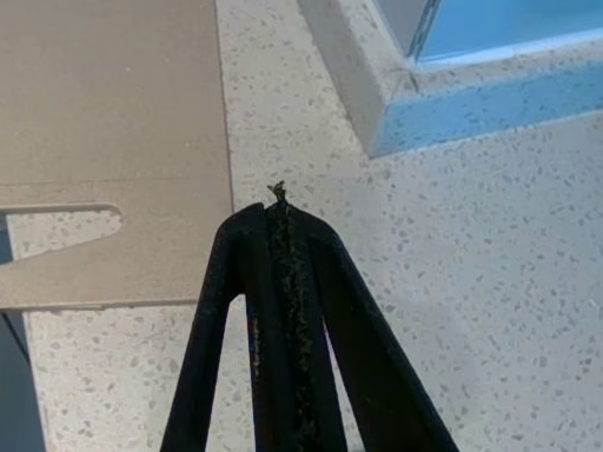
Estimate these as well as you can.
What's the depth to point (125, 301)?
About 318 mm.
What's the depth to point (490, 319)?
About 346 mm.
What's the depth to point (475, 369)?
About 332 mm.
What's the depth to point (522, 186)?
About 386 mm.
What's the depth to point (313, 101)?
About 390 mm.
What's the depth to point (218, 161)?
About 361 mm.
